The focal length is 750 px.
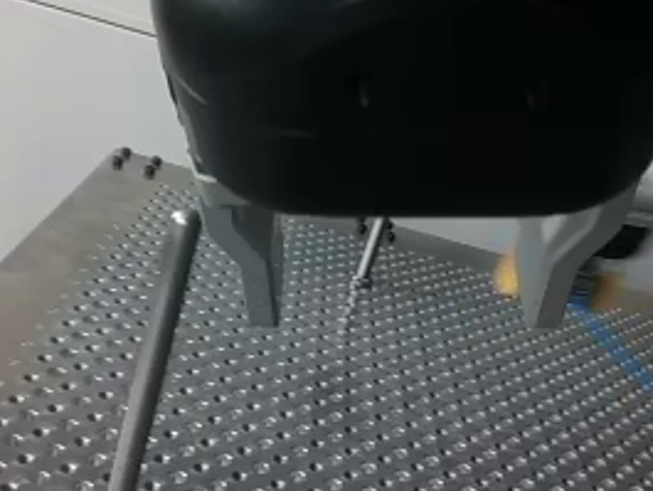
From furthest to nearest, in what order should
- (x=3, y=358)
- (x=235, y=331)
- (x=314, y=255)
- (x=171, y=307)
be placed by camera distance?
(x=314, y=255), (x=235, y=331), (x=3, y=358), (x=171, y=307)

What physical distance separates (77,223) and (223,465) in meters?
0.28

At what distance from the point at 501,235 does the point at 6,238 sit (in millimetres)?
841

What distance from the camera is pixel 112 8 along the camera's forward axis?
1139 mm

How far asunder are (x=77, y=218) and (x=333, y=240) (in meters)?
0.23

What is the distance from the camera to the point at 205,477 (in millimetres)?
374

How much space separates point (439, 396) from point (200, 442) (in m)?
0.18

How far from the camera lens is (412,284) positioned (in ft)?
2.16

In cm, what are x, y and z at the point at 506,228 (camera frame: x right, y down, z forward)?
(30.6, -2.9, 126.6)

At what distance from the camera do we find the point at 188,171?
0.75 metres

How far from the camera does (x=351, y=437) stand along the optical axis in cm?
43.5

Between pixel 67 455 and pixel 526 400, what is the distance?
316mm

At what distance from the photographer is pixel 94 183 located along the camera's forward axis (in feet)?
2.17

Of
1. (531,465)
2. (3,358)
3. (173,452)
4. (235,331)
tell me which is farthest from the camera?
(235,331)

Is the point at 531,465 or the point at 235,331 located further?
the point at 235,331

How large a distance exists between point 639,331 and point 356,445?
0.40m

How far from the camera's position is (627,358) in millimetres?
637

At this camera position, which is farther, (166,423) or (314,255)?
(314,255)

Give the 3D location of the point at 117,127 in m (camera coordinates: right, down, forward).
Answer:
(-0.331, -0.187, 1.205)

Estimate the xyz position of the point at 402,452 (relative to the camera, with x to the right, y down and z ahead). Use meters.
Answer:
(0.045, 0.123, 0.439)

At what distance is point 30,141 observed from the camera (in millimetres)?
1220

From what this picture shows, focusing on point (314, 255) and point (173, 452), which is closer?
point (173, 452)

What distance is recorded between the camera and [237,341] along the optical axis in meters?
0.50
